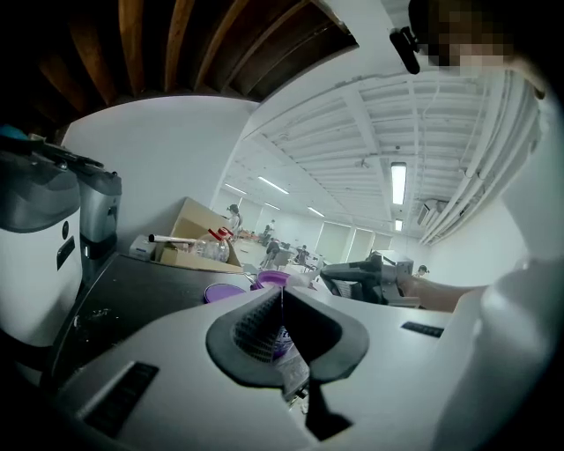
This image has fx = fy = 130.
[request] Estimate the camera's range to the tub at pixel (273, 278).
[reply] 36.9 cm
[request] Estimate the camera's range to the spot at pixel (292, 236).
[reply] 498.2 cm
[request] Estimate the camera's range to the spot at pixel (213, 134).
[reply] 114.8 cm
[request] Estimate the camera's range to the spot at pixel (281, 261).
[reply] 409.6 cm
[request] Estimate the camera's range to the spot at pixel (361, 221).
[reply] 423.4 cm
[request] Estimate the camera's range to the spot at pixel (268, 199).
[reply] 511.7 cm
